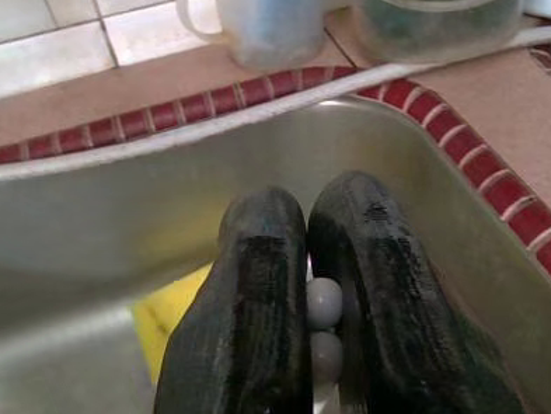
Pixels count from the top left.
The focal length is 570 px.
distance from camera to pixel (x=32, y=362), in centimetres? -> 40.1 cm.
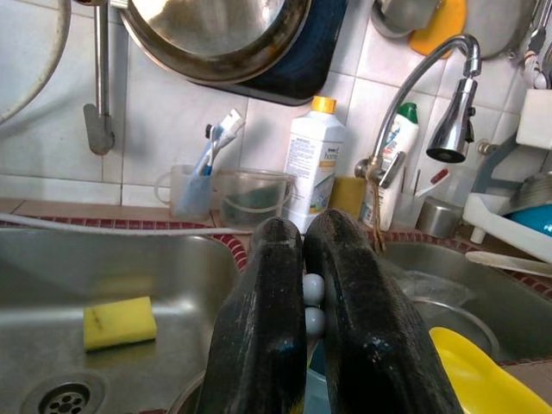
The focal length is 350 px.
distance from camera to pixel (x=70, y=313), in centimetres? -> 50.9 cm.
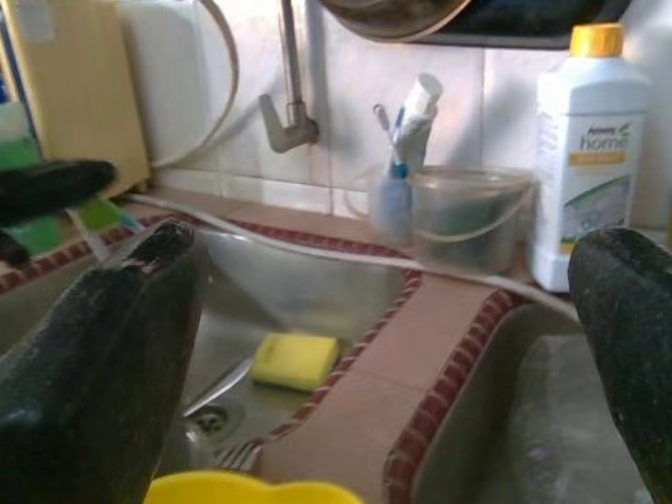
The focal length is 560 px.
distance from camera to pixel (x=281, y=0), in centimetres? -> 60.4 cm.
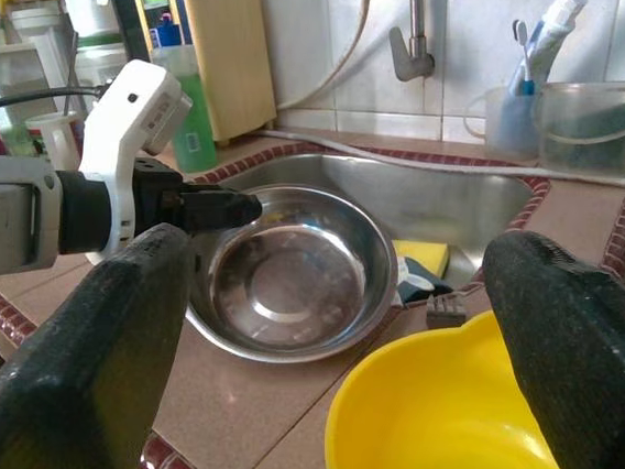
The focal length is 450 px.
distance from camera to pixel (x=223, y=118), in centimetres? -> 70.5 cm.
